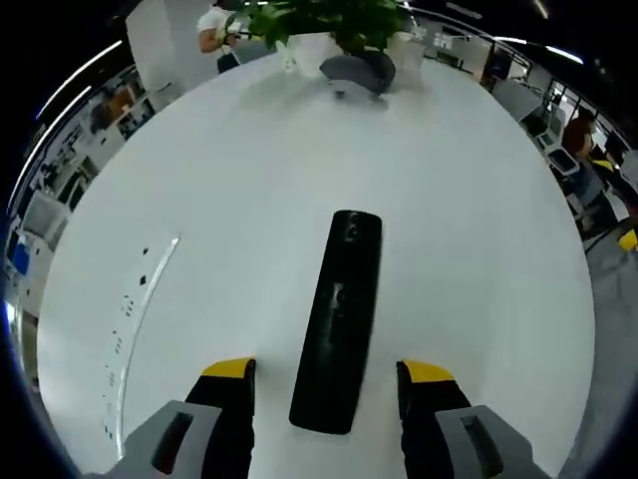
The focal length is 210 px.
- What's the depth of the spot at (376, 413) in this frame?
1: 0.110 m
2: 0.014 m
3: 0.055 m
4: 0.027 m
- 1
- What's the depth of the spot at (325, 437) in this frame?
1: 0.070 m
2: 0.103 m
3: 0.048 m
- 2
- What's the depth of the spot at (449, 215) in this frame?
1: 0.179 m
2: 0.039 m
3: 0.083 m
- 1
